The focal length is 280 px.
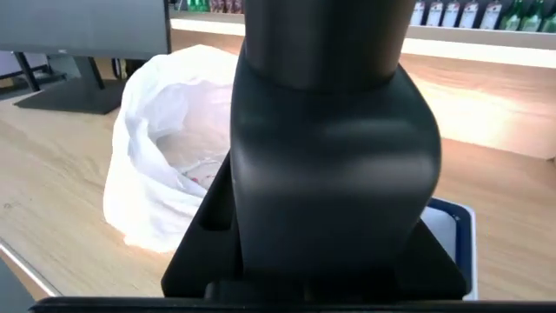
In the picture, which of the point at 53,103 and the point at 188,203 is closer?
the point at 188,203

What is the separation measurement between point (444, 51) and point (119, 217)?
448 millimetres

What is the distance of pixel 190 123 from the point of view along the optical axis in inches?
20.27

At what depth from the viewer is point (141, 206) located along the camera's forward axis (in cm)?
32.3

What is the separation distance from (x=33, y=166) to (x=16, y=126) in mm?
200

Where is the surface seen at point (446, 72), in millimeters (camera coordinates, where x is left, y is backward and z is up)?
(-280, -461, 138)

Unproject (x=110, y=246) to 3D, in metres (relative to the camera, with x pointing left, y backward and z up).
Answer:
(0.181, -0.309, -0.098)

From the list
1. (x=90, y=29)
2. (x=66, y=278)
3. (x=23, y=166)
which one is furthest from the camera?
(x=90, y=29)

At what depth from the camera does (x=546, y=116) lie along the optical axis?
1.392ft

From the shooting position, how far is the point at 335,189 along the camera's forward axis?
52 millimetres

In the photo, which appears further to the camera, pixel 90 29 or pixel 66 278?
pixel 90 29

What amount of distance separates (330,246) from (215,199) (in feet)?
0.132

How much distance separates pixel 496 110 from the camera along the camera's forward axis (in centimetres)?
45.2

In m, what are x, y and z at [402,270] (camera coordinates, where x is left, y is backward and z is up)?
(-0.031, -0.070, -0.028)

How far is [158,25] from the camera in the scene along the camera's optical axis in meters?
0.574

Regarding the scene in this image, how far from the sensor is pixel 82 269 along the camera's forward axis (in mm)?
284

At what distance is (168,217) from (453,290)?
0.991ft

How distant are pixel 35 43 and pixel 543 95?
0.991 m

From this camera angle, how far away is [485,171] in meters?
0.429

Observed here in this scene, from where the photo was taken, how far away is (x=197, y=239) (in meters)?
0.075

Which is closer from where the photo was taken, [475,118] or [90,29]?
[475,118]

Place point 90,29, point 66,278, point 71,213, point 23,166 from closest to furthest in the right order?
point 66,278 → point 71,213 → point 23,166 → point 90,29

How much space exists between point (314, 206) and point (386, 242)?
21 mm
